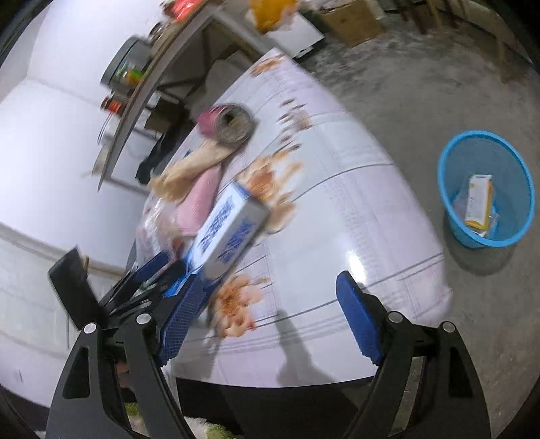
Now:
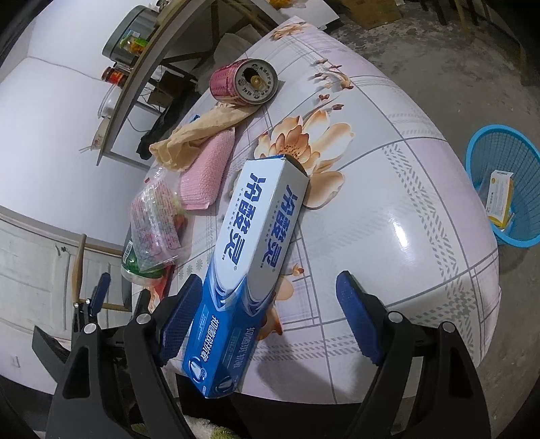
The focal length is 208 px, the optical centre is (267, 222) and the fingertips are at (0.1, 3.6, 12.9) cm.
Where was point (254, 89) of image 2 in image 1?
[234, 130]
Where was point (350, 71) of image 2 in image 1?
[312, 109]
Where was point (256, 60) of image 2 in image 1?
[234, 105]
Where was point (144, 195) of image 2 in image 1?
[146, 223]
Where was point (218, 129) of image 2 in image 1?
[206, 167]
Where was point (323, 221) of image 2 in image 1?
[281, 242]
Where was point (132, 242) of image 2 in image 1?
[137, 263]
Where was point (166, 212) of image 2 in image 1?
[166, 237]
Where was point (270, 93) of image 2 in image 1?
[247, 133]
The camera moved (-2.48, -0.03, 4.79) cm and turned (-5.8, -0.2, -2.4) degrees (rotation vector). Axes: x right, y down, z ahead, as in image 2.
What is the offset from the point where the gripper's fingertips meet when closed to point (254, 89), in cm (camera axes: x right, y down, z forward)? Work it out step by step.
Match in image 1: (234, 130)
Lens distortion: too large to triangulate
Depth: about 20.9 cm
Right of the camera: about -1.5 cm
Down from the camera: about -15.7 cm
From the fingertips = (right, down, depth) - fingertips = (-1.5, -15.7, 20.9) - (0.1, 3.6, 12.9) = (-1.6, -19.3, 8.0) cm
Is that point where the fingertips would close? no
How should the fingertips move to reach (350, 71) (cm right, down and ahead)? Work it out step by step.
Match in image 1: (312, 109)
Lens distortion: too large to triangulate
Depth: about 16.1 cm
Right of the camera: about 8.7 cm
Down from the camera: about -15.8 cm
From the fingertips = (right, down, depth) - fingertips = (8.7, -15.8, 16.1) - (0.1, 3.6, 12.9) = (8.6, -19.4, 3.2) cm
Is that point where the fingertips would close? no
